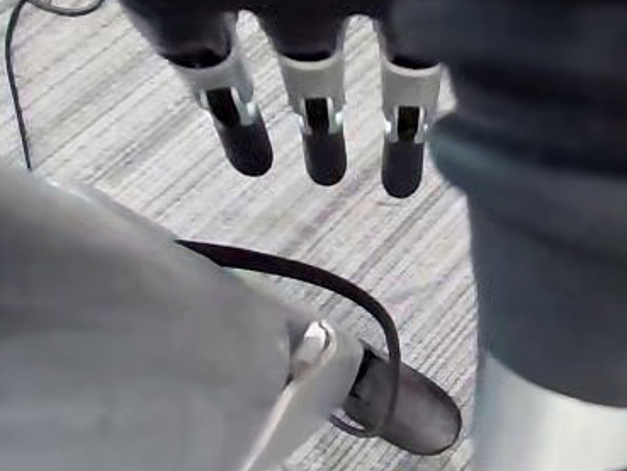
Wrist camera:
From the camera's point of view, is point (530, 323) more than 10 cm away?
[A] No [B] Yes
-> A
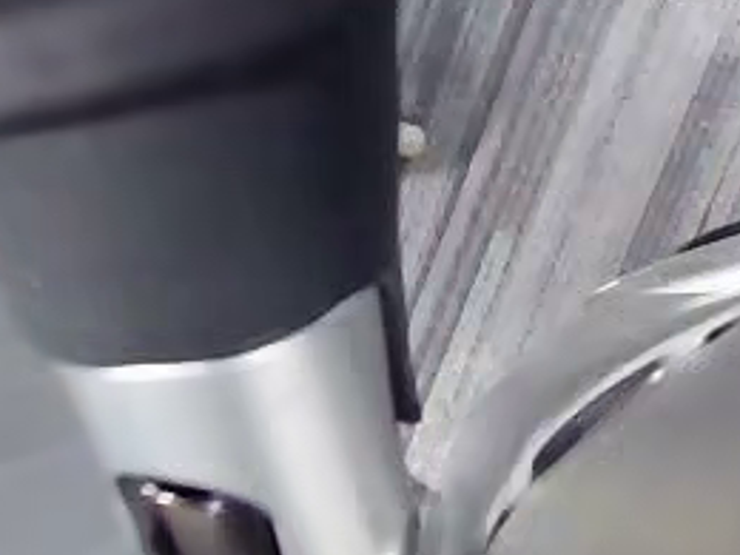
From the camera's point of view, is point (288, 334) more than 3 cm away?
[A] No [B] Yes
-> B
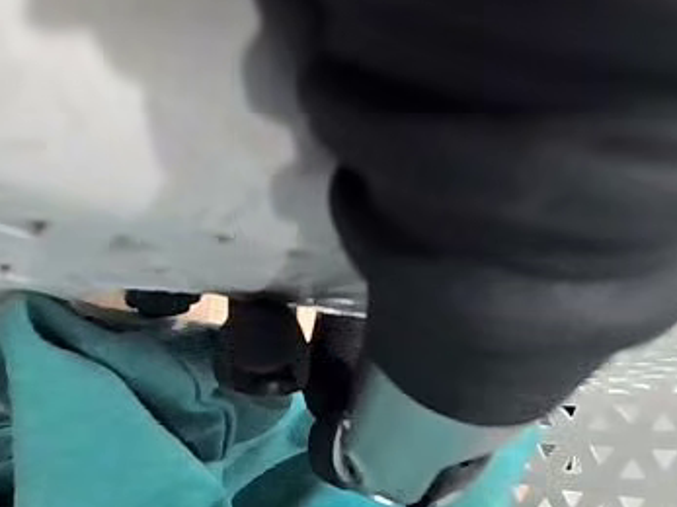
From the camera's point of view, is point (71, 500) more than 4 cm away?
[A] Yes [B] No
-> A
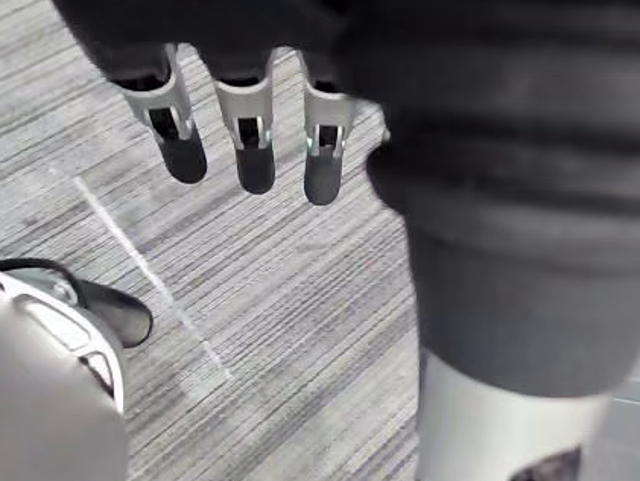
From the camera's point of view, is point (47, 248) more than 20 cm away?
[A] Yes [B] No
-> A
